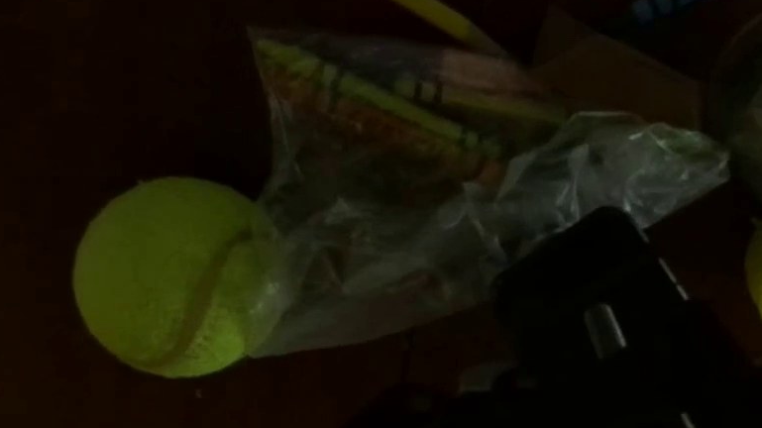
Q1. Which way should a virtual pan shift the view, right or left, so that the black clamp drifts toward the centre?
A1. right

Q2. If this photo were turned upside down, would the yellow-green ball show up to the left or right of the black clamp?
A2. right

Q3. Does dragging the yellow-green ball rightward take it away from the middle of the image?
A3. no

